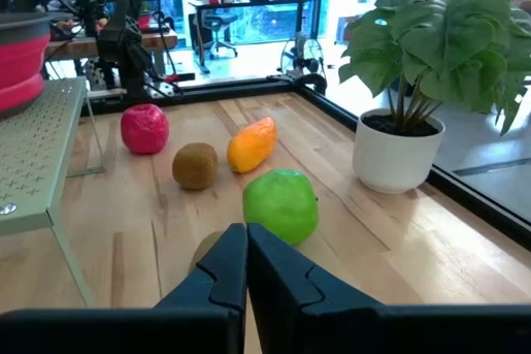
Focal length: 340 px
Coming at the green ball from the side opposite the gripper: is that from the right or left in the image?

right

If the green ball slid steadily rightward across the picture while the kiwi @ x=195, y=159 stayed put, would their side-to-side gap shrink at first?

no

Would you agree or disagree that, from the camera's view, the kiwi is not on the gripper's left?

disagree

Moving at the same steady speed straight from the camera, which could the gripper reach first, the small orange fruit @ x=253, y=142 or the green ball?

the green ball

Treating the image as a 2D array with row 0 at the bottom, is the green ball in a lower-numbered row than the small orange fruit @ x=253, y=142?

yes

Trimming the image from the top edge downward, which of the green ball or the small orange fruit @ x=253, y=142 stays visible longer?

the green ball

